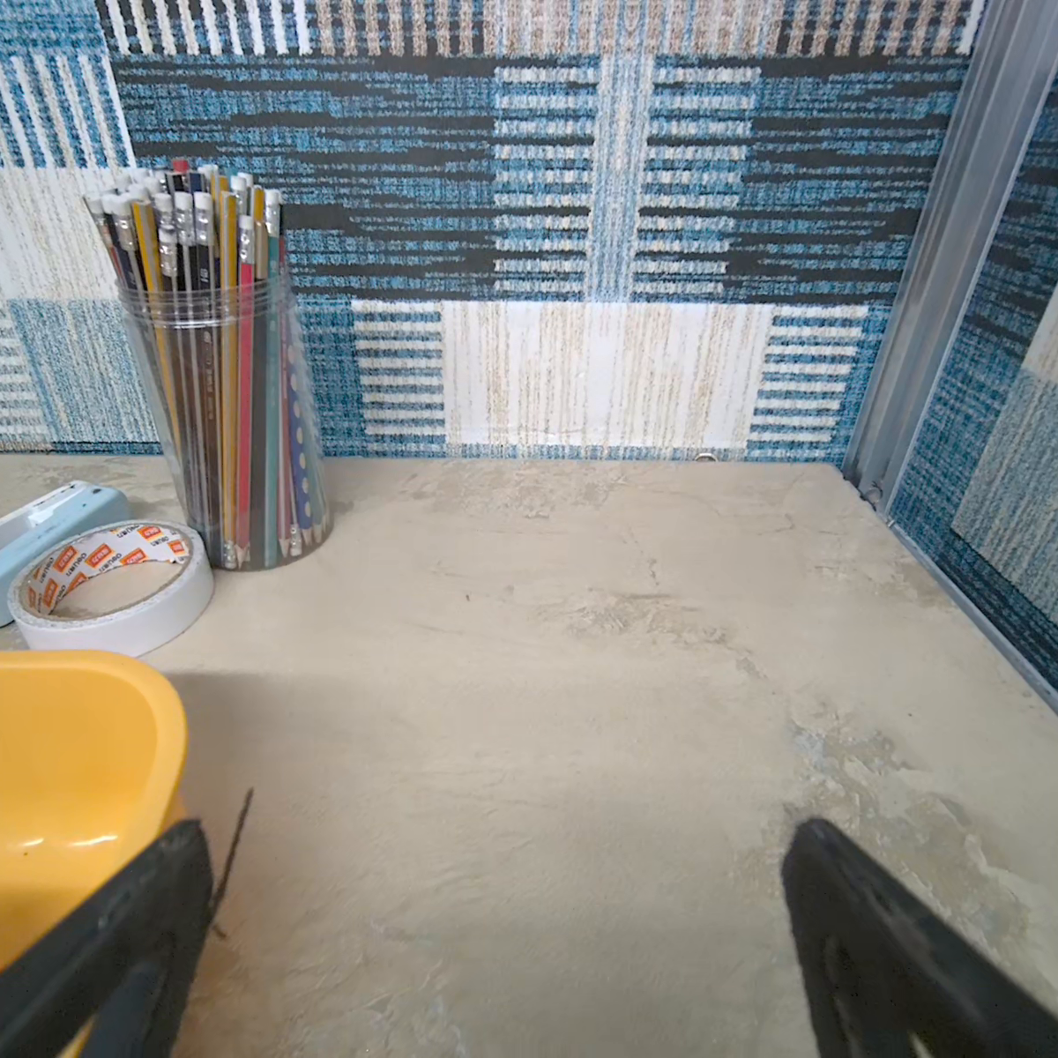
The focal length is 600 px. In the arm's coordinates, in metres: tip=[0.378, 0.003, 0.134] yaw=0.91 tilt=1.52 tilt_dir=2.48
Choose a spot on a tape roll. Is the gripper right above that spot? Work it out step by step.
Tape roll: at (150, 622)
Where the gripper would land: below the image
Gap right in the image: about -0.177 m
Gap up in the image: about 0.175 m
Image right, in the arm's axes = (cos(yaw), sin(yaw)) = (cos(0.91), sin(0.91)) = (0.614, 0.790)
Image up, in the arm's axes = (-sin(yaw), cos(yaw)) = (-0.790, 0.614)
Move = gap right * image right + gap up * image up = -0.177 * (0.614, 0.790) + 0.175 * (-0.790, 0.614) = (-0.247, -0.032) m
Target = tip + move = (0.378, 0.003) + (-0.247, -0.032) = (0.131, -0.029) m
Length of the move = sqrt((-0.247)^2 + (-0.032)^2) = 0.249 m
Lined up (within 0.02 m)? 0.249 >= 0.02, so no
